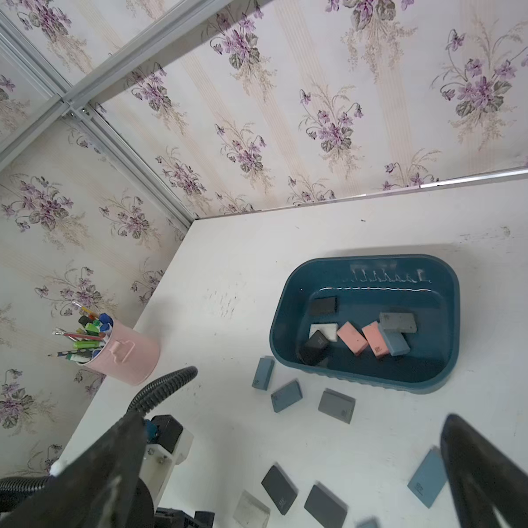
Is the blue eraser located at (265,365) within 730 millimetres of the gripper fingertips along a straight line?
yep
Looking at the picture, is the dark eraser located at (276,485) down or up from the grey eraser located at (335,404)? Just say which.
down
Is the hand placed to the left of the grey eraser located at (335,404)?
yep
Which sideways direction should the gripper take to line up with the dark eraser located at (276,485)?
left
Will moving the gripper forward by 110 millimetres undershoot the dark eraser located at (276,485) at the fingertips?
yep
